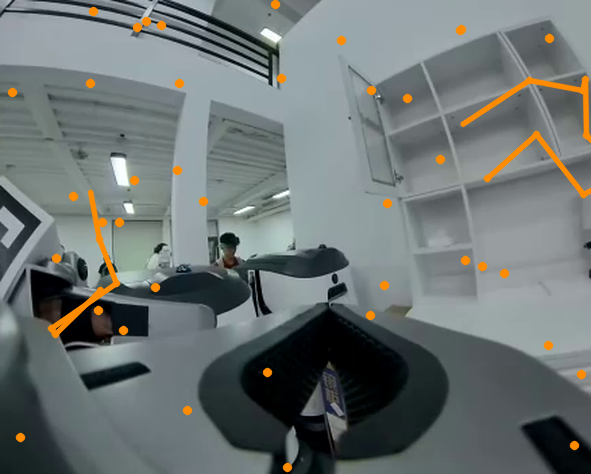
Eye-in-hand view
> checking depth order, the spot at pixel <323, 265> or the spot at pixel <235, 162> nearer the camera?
the spot at pixel <323, 265>
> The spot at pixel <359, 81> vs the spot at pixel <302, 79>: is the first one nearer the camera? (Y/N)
Y
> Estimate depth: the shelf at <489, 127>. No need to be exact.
~0.7 metres
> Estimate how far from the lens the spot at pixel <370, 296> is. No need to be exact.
~1.5 metres
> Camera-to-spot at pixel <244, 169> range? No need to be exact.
~4.5 metres
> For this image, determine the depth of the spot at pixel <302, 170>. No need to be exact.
~2.1 metres
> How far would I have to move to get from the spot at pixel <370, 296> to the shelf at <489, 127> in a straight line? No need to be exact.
~1.4 metres
